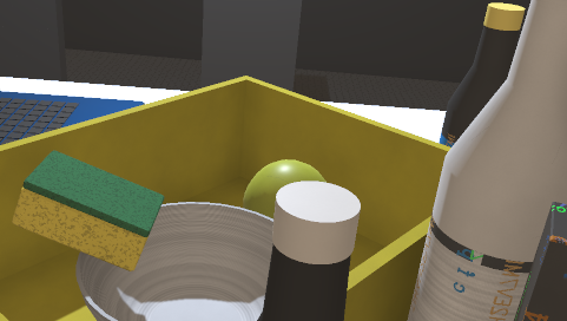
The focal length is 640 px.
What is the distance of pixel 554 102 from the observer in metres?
0.339

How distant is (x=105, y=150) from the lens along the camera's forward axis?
0.568 m

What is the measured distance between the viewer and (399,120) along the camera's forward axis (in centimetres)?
95.0

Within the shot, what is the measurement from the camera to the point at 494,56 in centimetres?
57.6

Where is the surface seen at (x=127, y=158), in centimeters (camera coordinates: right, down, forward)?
(-14.7, -0.2, 59.3)

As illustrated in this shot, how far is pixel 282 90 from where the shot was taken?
667mm

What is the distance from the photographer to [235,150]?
715 millimetres

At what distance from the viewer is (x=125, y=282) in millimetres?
506

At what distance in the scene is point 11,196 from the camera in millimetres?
506

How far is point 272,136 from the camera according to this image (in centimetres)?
68.7

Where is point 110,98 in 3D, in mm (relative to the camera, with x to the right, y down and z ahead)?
(-259, -93, 935)
